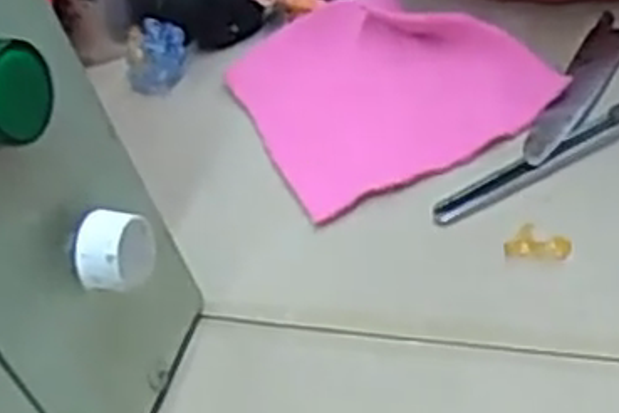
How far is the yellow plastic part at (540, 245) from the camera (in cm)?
41.4
